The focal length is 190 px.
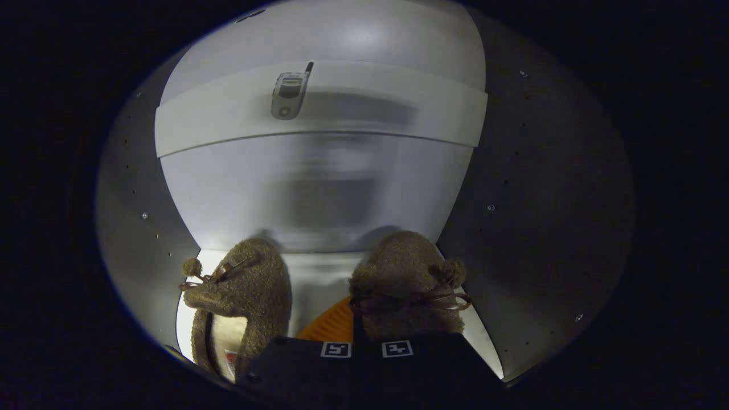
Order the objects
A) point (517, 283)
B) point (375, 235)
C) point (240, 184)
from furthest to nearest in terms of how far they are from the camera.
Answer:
point (375, 235), point (240, 184), point (517, 283)

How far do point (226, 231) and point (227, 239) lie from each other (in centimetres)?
1.7

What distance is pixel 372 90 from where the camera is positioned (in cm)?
11.5

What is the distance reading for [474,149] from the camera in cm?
15.5

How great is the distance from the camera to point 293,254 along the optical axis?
0.704 feet

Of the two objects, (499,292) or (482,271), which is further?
(482,271)

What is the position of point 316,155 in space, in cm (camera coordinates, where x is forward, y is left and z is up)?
(14.4, 4.3, 5.4)

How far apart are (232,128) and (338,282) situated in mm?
201

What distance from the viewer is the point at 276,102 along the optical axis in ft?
0.35

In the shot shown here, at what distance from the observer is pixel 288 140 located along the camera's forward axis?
13.1 cm

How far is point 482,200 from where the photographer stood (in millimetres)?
154

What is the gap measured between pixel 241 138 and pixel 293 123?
4.8 centimetres

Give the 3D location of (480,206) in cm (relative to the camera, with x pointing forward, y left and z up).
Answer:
(15.7, -10.7, 0.6)

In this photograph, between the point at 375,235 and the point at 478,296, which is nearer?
the point at 478,296

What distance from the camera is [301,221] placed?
187 mm

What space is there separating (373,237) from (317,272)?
8.0 centimetres

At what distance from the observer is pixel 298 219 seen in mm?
185
